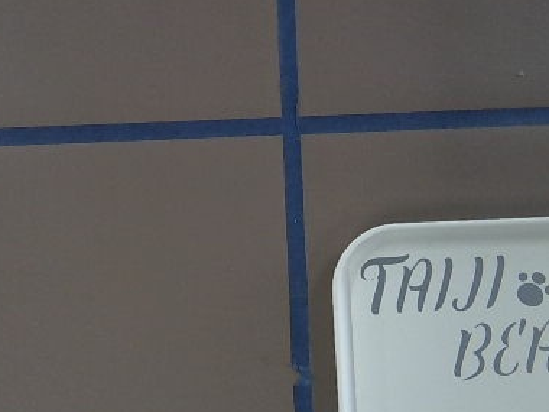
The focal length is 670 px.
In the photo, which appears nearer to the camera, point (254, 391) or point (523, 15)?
point (254, 391)

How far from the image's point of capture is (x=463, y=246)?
0.372 m

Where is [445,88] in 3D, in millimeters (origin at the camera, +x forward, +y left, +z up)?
(381, -94, 64)

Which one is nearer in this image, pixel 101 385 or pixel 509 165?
pixel 101 385

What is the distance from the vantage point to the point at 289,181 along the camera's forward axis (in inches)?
14.60

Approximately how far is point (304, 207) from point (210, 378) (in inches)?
4.18

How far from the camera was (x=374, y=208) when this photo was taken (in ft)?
1.222

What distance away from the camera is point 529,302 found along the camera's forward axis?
37.2cm

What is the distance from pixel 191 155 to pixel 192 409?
139 mm

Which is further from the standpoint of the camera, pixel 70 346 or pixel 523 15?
pixel 523 15

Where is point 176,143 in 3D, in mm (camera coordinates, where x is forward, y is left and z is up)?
(369, 54, 34)

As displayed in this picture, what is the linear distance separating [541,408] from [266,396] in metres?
0.149

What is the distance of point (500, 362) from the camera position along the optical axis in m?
0.368

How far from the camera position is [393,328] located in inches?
14.38

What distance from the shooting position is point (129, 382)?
1.166 ft

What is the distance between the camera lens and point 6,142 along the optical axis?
1.190 feet

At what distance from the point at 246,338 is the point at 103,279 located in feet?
0.277

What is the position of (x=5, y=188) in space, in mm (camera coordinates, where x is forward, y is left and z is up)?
(360, 147, 10)

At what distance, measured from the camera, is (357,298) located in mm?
365

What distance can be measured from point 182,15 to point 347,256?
16.0 centimetres

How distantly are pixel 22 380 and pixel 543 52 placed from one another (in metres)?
0.338
